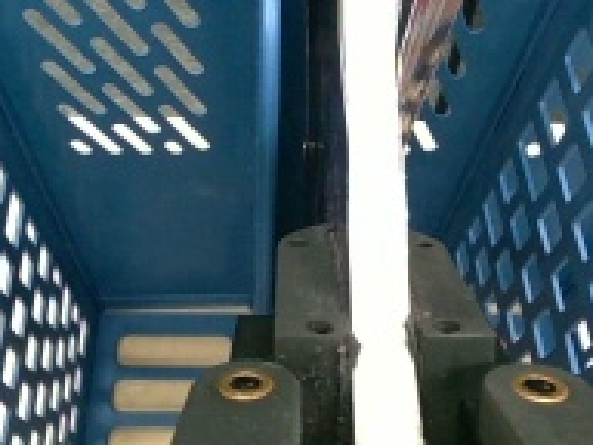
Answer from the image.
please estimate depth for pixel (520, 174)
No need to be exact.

Around 0.21 m.

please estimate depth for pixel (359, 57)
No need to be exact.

Around 0.09 m.

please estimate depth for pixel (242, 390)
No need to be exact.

Around 0.07 m.

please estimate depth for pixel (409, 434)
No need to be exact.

Around 0.07 m.

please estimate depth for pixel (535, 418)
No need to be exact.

Around 0.07 m.

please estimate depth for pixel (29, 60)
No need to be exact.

Around 0.20 m.

